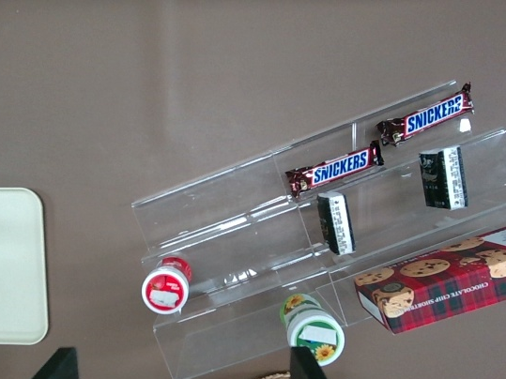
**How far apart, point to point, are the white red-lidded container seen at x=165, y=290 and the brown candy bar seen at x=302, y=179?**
22.2 cm

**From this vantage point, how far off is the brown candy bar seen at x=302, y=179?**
47.8 cm

